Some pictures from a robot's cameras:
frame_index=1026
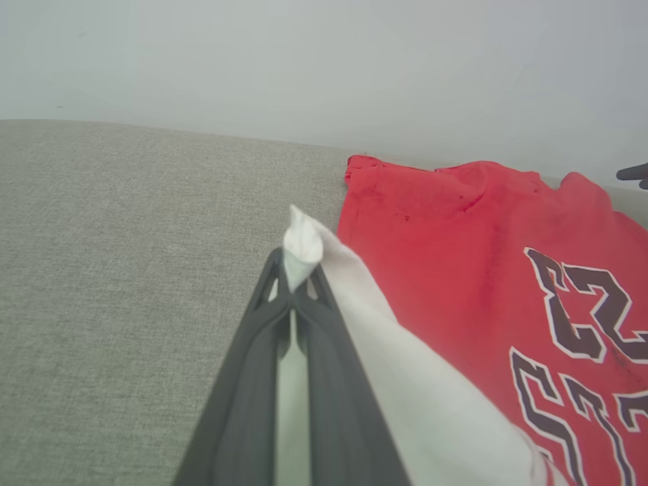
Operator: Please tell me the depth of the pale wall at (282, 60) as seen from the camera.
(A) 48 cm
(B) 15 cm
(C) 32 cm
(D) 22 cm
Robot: A
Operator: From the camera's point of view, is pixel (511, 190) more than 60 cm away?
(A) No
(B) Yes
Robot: A
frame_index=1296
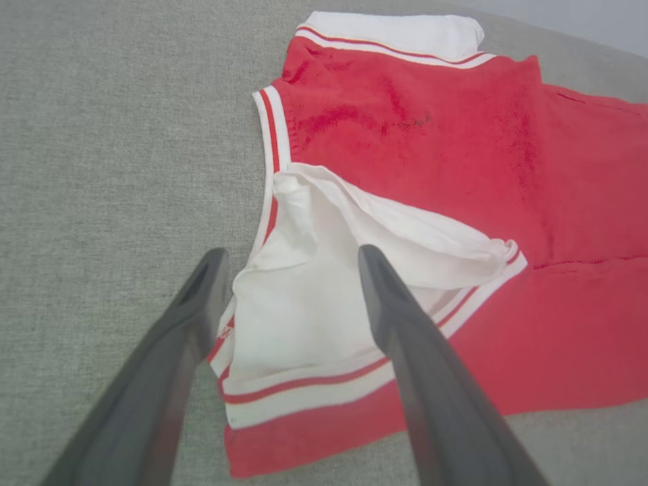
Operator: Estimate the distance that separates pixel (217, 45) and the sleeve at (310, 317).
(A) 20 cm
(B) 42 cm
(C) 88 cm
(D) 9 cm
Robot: A
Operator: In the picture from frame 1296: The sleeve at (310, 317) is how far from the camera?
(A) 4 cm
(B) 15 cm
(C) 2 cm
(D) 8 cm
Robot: B
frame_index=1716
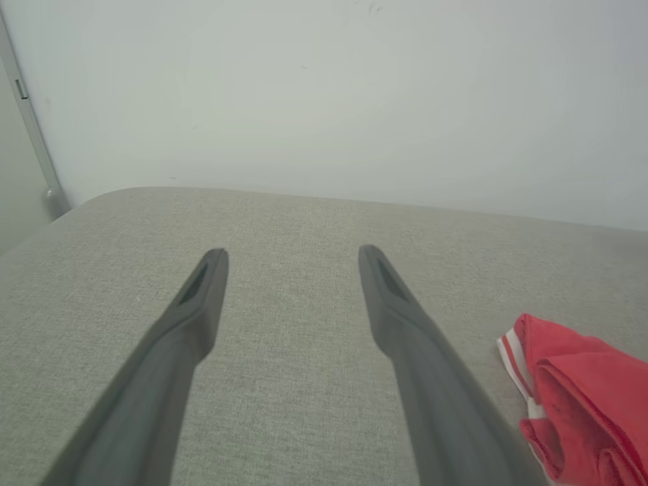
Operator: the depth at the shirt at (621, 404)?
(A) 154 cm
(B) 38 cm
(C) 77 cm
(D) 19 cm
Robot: D
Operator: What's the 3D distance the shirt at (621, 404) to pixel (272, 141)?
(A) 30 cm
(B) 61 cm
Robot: B
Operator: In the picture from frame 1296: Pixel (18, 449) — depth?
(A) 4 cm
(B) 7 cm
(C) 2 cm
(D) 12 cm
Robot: D
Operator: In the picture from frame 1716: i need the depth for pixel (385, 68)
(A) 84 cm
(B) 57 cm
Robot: B
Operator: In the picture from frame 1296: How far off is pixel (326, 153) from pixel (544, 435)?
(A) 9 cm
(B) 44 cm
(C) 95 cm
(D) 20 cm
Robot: D
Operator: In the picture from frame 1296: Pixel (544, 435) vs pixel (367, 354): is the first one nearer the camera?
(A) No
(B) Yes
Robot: A
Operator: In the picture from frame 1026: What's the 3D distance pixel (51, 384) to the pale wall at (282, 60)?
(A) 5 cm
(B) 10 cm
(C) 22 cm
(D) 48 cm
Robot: D
